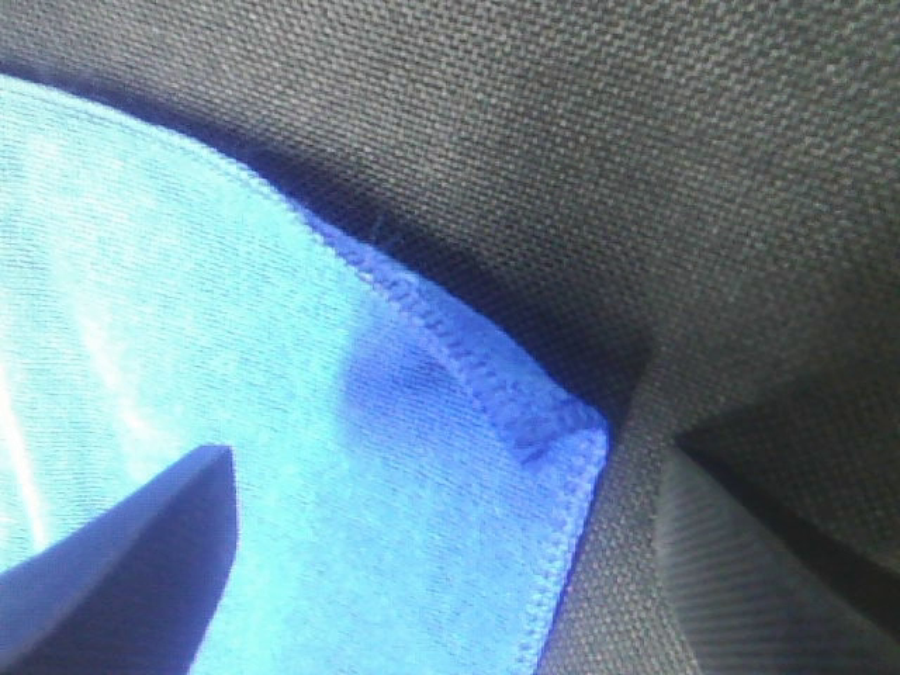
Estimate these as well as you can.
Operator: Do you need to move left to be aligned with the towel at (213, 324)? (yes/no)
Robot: Yes
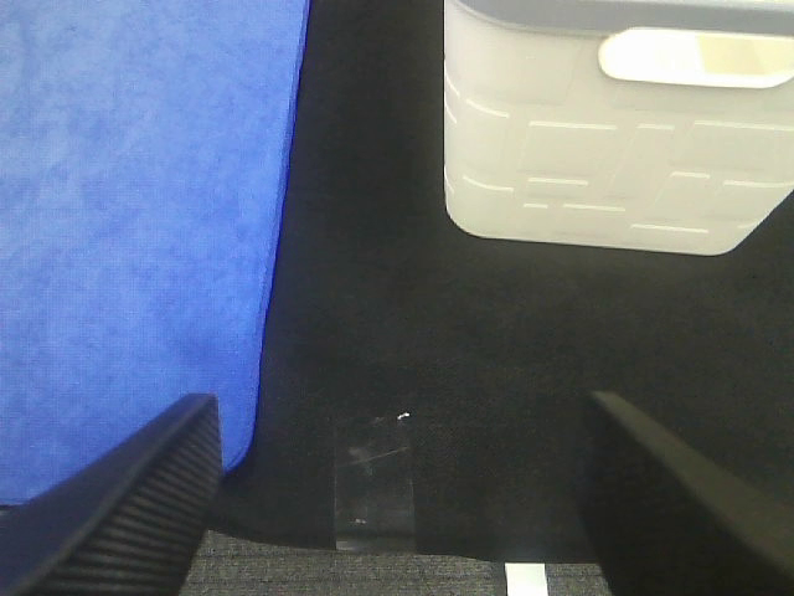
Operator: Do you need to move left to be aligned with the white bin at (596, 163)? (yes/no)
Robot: No
